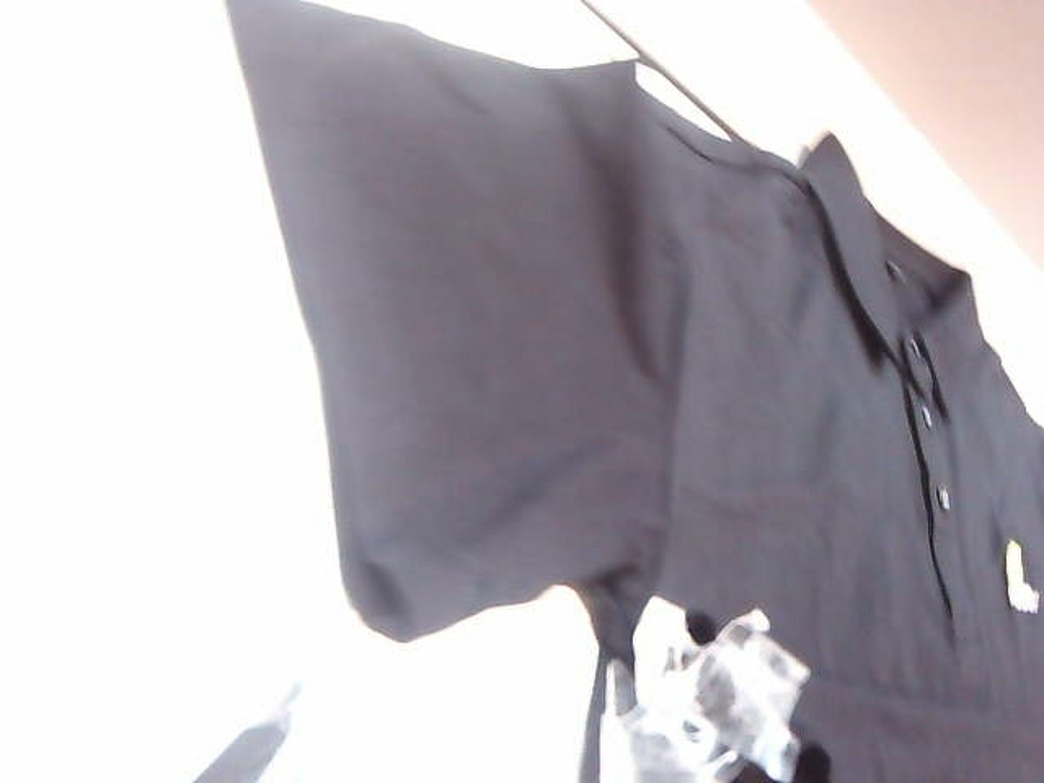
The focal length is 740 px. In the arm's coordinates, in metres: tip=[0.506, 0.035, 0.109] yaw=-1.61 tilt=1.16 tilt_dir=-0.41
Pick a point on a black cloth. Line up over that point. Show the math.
Black cloth: pixel (637, 358)
Spot straight below the gripper: (264, 724)
Offset right in the picture ≈ 0.097 m
Offset up in the picture ≈ 0.117 m
Picture right, in the arm's axes = (cos(yaw), sin(yaw)) = (cos(-1.61), sin(-1.61)) = (-0.039, -0.999)
Picture up, in the arm's axes = (-sin(yaw), cos(yaw)) = (0.999, -0.039)
Move = offset right · picture right + offset up · picture up = 0.097 · (-0.039, -0.999) + 0.117 · (0.999, -0.039) = (0.113, -0.101) m
Target = tip + move = (0.506, 0.035) + (0.113, -0.101) = (0.619, -0.066) m
Distance to move = √(0.113² + (-0.101)²) = 0.152 m
Lined up to begin with (within 0.02 m)? 0.152 ≥ 0.02, so no
